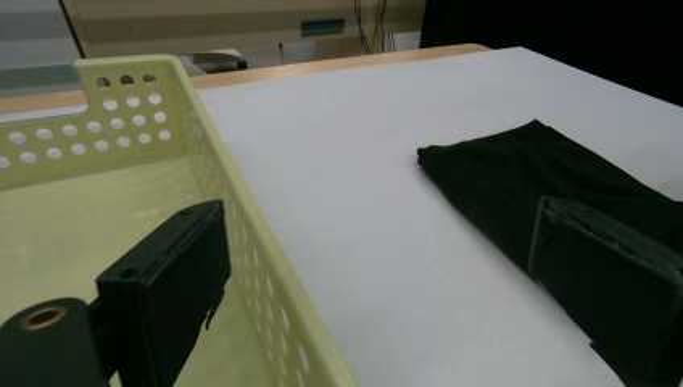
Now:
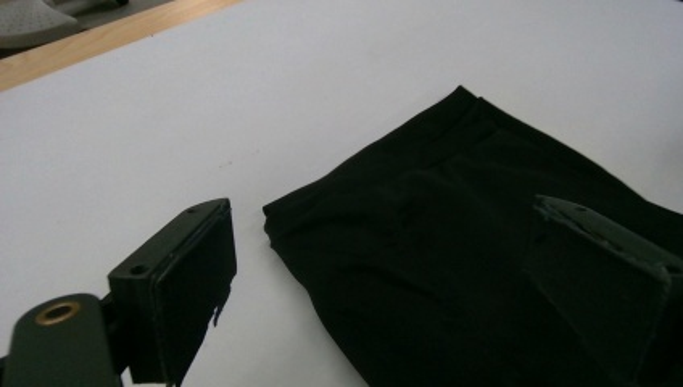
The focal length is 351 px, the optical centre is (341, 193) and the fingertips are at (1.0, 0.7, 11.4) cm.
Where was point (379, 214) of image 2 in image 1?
[488, 159]
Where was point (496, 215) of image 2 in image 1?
[556, 173]
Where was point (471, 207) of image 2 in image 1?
[541, 166]
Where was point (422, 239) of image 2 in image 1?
[511, 176]
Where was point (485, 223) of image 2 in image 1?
[549, 174]
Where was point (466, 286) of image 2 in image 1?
[536, 198]
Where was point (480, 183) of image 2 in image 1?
[547, 160]
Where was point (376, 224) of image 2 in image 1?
[485, 164]
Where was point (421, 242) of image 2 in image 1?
[510, 177]
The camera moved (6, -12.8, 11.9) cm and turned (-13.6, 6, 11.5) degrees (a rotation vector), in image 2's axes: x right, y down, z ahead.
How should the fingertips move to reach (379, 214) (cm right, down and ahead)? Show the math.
In image 1: (488, 159)
Lens distortion: small
Corrected for the turn = (488, 159) rotated by (13.6, -6, -11.5) degrees = (436, 48)
Parallax in y = 48 − 214 = -166 px
Pixels from centre = 48 − 193 = -145 px
Depth = (focal length × move down − pixels from centre × move ahead) ÷ parallax = (351 × (-12.8) − (-145) × 11.9) ÷ (-166) = (-4492.8 − (-1725.5)) ÷ (-166) = -2767.3 ÷ (-166) = 16.7 cm
Right of the camera = (x − centre x) × depth ÷ focal length = (379 − 341) × 16.7 ÷ 351 = 1.8 cm
Down from the camera = (y − centre y) × depth ÷ focal length = (214 − 193) × 16.7 ÷ 351 = 1.0 cm
Offset = (right, down, depth) − fingertips = (1.8, 1.0, 16.7) − (1.0, 0.7, 11.4) = (0.8, 0.3, 5.3) cm
Is that point where the fingertips would close? no
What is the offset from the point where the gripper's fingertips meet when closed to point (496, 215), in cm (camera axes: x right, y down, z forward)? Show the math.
In image 1: (556, 173)
Lens distortion: small
Corrected for the turn = (556, 173) rotated by (13.6, -6, -11.5) degrees = (502, 51)
Parallax in y = 51 − 215 = -164 px
Pixels from centre = 51 − 193 = -142 px
Depth = (focal length × move down − pixels from centre × move ahead) ÷ parallax = (351 × (-12.8) − (-142) × 11.9) ÷ (-164) = (-4492.8 − (-1689.8)) ÷ (-164) = -2803 ÷ (-164) = 17.1 cm
Right of the camera = (x − centre x) × depth ÷ focal length = (496 − 341) × 17.1 ÷ 351 = 7.6 cm
Down from the camera = (y − centre y) × depth ÷ focal length = (215 − 193) × 17.1 ÷ 351 = 1.1 cm
Offset = (right, down, depth) − fingertips = (7.6, 1.1, 17.1) − (1.0, 0.7, 11.4) = (6.6, 0.4, 5.7) cm
Is that point where the fingertips would close? no
